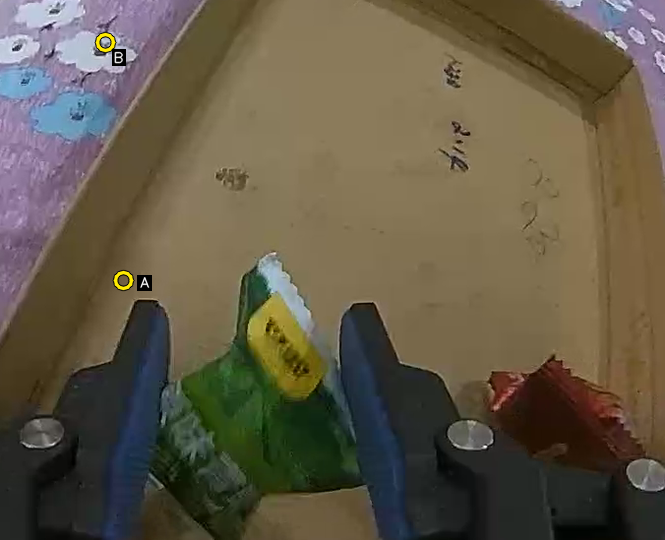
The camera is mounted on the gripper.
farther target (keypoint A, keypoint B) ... keypoint B
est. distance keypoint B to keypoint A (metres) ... 0.092
